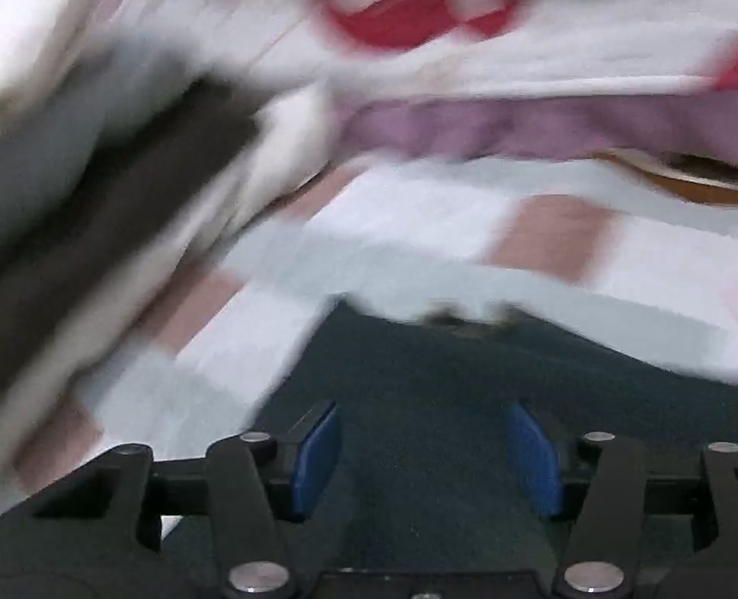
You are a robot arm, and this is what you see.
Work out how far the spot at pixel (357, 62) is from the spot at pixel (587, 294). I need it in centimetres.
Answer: 28.9
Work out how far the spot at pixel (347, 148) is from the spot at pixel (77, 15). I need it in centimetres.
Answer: 24.2
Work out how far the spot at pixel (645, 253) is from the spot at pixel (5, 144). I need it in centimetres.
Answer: 38.7
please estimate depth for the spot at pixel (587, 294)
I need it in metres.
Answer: 0.282
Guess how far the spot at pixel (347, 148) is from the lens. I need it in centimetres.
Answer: 44.7
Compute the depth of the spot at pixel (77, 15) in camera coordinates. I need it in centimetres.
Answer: 27.2
